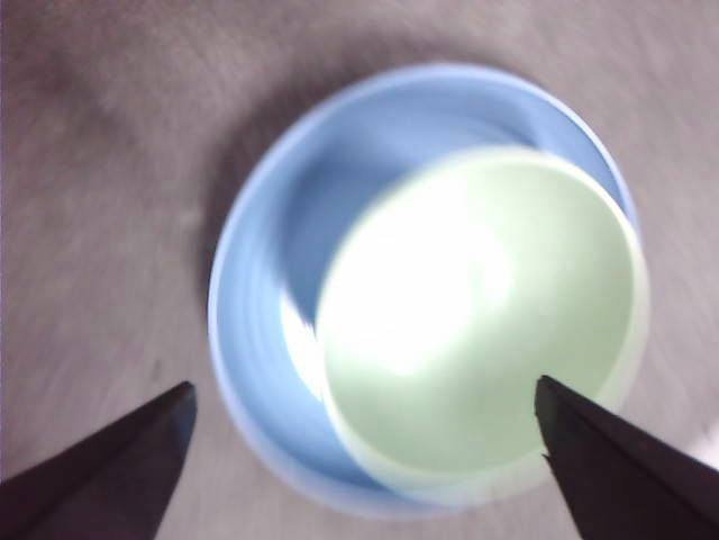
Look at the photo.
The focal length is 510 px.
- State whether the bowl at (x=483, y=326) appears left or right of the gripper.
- For the bowl at (x=483, y=326), it's right.
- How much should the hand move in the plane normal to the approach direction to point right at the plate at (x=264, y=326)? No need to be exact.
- The gripper should go 5 centimetres left and 3 centimetres down.
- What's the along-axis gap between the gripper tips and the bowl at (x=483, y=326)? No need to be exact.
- 12 centimetres in the pointing direction.
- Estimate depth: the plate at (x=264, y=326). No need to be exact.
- Maybe 22 centimetres.
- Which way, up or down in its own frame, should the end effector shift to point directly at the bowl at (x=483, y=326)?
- In the end effector's frame, pointing straight at the bowl at (x=483, y=326) requires the gripper to move down.
